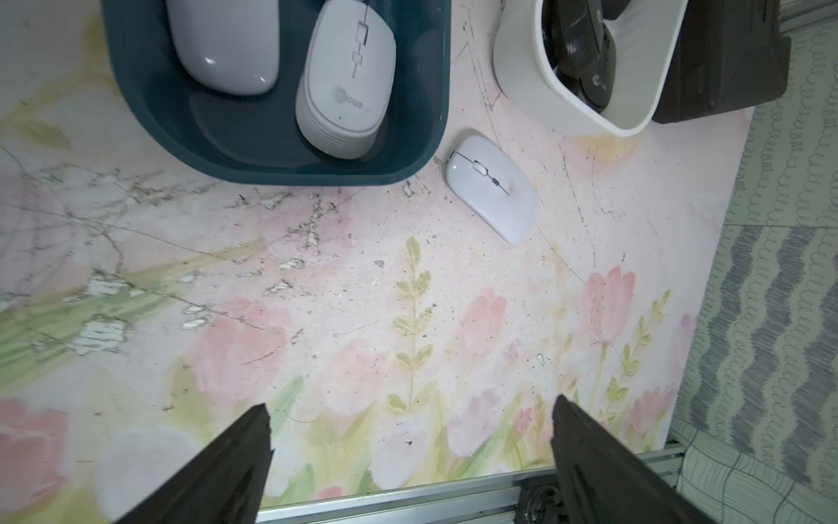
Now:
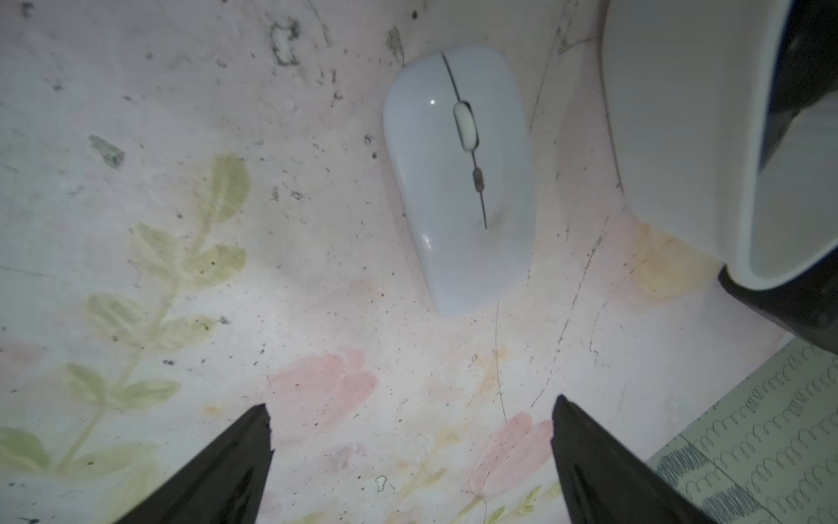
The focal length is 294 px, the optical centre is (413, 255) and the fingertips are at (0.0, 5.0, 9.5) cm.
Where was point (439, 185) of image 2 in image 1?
[483, 193]
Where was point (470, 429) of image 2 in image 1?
[568, 300]
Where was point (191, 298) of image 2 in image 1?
[420, 302]
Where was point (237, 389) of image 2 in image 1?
[452, 335]
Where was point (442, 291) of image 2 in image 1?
[508, 234]
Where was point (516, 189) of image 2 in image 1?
[510, 172]
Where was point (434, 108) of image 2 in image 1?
[465, 170]
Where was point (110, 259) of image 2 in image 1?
[392, 302]
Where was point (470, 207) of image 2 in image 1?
[498, 192]
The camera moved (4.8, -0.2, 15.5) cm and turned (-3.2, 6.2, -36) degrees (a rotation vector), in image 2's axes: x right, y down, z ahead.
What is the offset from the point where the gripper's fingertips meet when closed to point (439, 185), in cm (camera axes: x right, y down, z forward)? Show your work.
Same point in image 1: (483, 193)
Lens distortion: small, but non-square pixels can throw off triangulation
Depth ~ 10.8 cm
Right of the camera ~ 1.0 cm
Down from the camera ~ -2.4 cm
Offset = (right, down, depth) - fingertips = (1.0, -2.4, 10.8) - (0.0, 5.0, 9.5) = (1.0, -7.4, 1.3) cm
Would the fingertips close on that exact spot? no
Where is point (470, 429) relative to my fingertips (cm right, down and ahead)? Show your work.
Same point in image 1: (568, 300)
Lens distortion: small, but non-square pixels can throw off triangulation
Depth ~ 22.4 cm
Right of the camera ~ 4.4 cm
Down from the camera ~ 12.4 cm
Offset = (right, down, depth) - fingertips = (4.4, 12.4, 22.4) - (0.0, 5.0, 9.5) = (4.4, 7.4, 12.9) cm
Would the fingertips close on that exact spot? no
